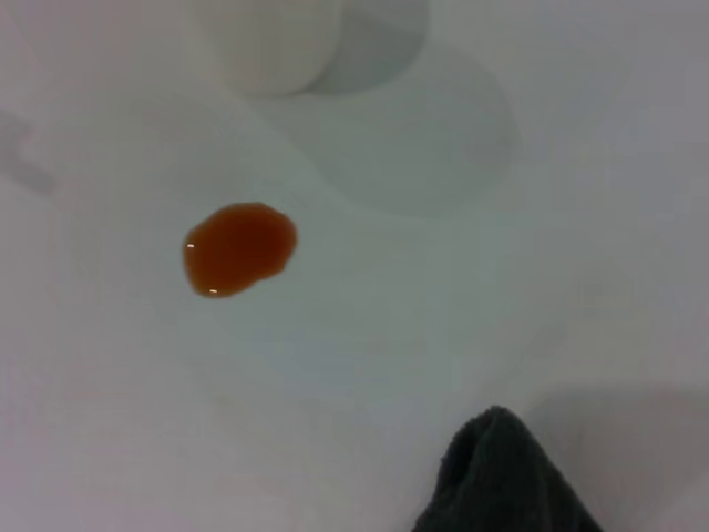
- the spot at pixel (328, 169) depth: 24.5 cm
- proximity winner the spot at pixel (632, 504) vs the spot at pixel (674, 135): the spot at pixel (632, 504)
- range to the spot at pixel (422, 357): 22.3 cm
